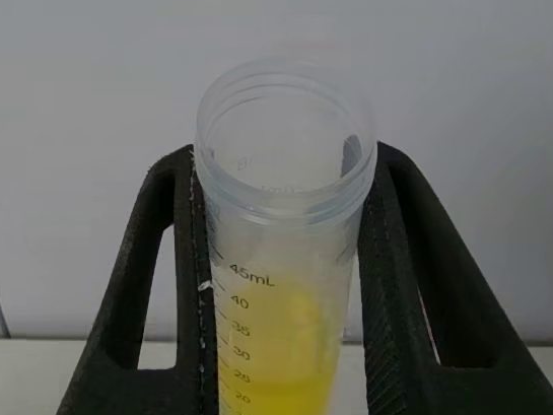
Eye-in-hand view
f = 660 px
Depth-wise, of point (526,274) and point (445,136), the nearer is point (445,136).
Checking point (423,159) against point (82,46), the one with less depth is point (82,46).
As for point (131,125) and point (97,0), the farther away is point (131,125).
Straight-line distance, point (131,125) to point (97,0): 6 cm.
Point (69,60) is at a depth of 28 cm.
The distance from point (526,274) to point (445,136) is 12 cm.
